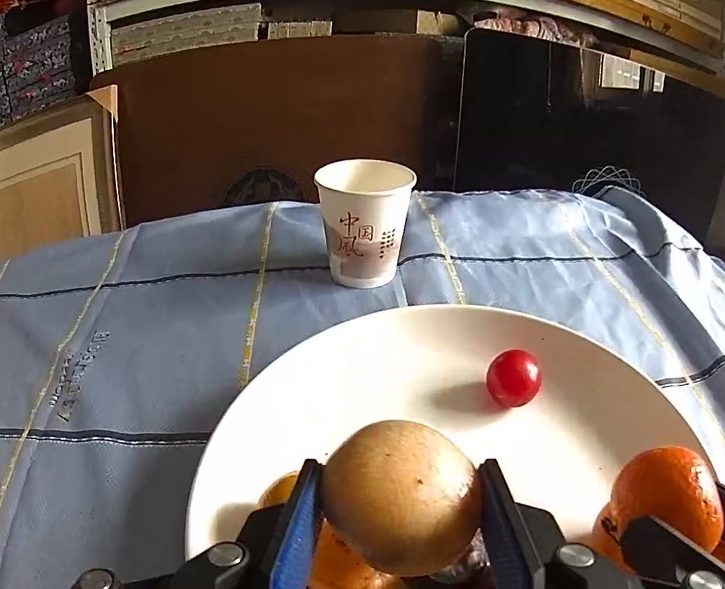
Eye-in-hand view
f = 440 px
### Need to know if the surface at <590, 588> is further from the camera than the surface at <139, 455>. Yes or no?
No

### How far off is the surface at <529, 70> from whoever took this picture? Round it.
About 95 centimeters

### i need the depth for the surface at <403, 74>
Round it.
About 102 centimeters

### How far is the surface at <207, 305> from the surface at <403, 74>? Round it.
About 91 centimeters

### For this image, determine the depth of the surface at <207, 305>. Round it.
About 33 centimeters

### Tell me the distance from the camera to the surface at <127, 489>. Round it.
About 20 centimeters

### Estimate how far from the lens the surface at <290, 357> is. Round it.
About 23 centimeters

